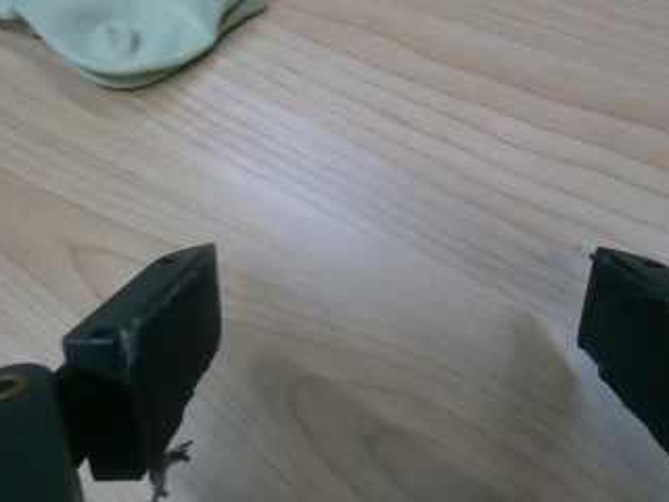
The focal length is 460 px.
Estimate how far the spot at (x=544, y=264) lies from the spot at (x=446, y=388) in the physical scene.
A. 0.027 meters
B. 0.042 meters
B

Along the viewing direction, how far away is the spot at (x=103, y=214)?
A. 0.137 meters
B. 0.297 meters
A

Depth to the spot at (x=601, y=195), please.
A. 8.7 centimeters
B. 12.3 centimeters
B

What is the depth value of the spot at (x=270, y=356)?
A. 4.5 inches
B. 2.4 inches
A

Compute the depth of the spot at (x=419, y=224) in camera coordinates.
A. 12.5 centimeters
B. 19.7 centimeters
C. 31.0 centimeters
A

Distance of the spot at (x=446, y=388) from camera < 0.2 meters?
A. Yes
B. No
A

